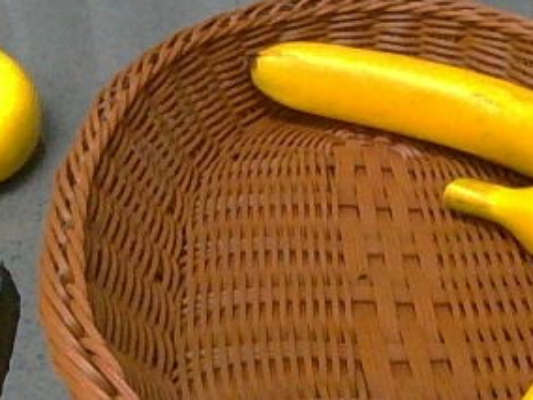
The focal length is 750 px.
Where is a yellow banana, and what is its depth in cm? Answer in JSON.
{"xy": [462, 109], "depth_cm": 35.2}
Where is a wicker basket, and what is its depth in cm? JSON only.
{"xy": [295, 344], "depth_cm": 27.5}
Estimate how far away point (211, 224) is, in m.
0.334
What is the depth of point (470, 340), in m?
0.277
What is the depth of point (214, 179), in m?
0.363
